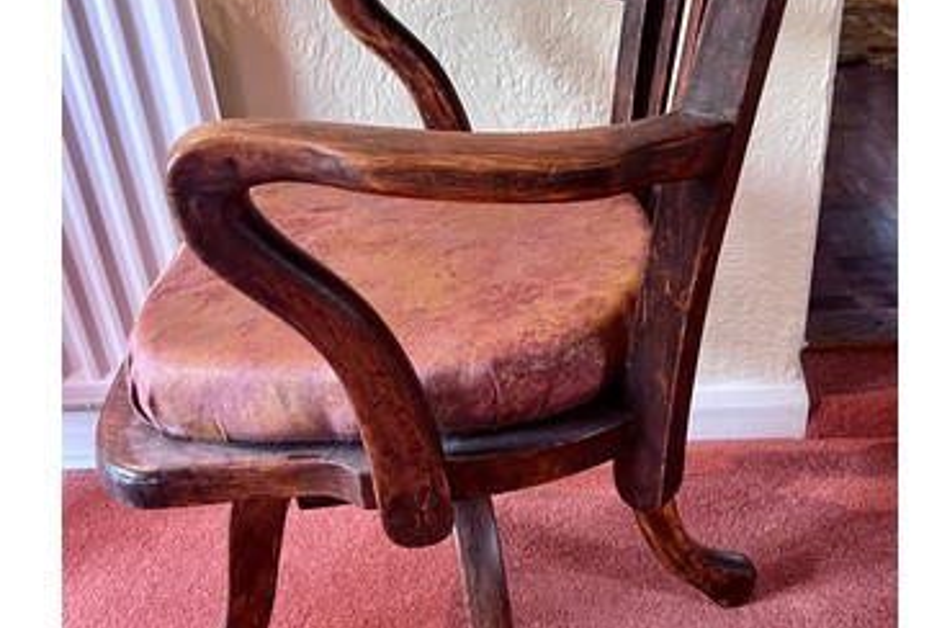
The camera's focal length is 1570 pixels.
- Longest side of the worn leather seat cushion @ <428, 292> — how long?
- Around 0.42 metres long.
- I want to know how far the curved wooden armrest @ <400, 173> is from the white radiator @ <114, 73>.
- About 0.75 metres.
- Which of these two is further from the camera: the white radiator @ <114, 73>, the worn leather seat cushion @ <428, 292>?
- The white radiator, I'd say.
